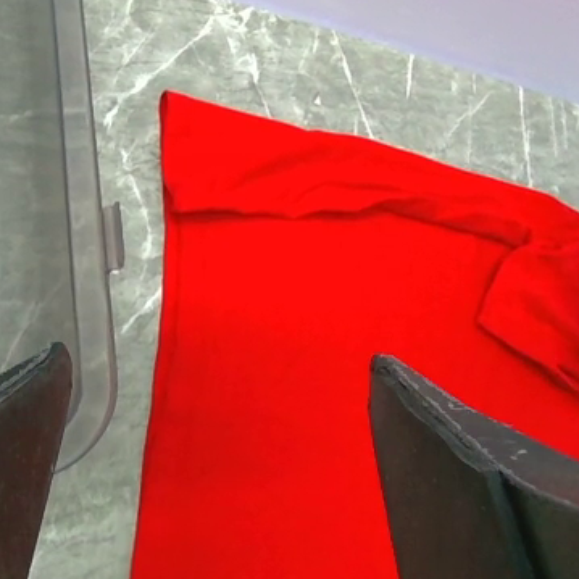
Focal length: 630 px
L/R of the cloth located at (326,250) w.r.t. gripper	Right
